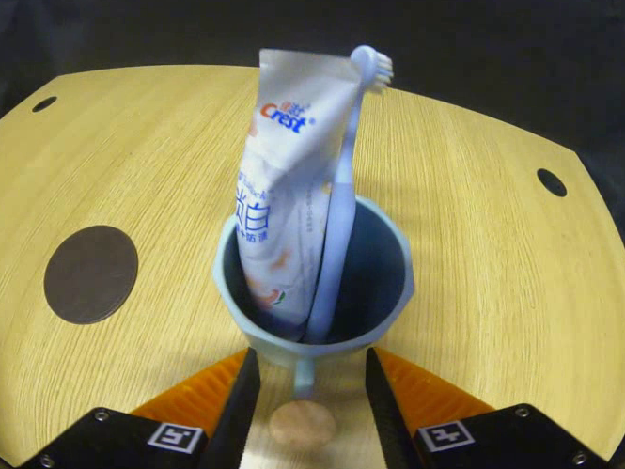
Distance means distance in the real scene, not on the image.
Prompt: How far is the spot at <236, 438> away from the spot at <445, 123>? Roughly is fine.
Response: 43 centimetres.

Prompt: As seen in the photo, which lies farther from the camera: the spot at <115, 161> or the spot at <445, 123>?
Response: The spot at <445, 123>.

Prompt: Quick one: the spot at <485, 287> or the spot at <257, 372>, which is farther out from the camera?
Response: The spot at <485, 287>.

